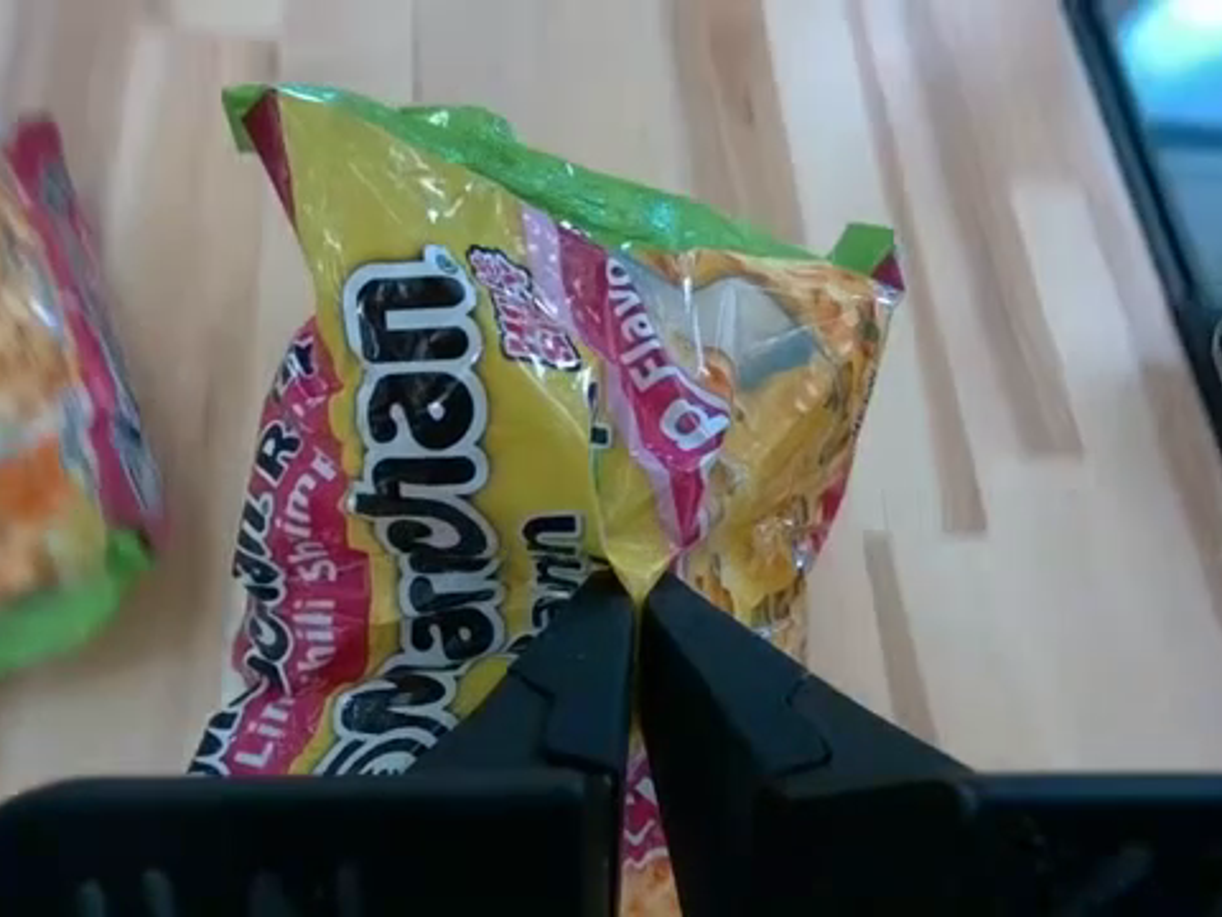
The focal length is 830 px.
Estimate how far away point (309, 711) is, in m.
0.11
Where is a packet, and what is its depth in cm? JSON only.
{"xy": [566, 398], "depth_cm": 9.2}
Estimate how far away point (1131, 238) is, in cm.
31.1
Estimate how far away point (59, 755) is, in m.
0.19
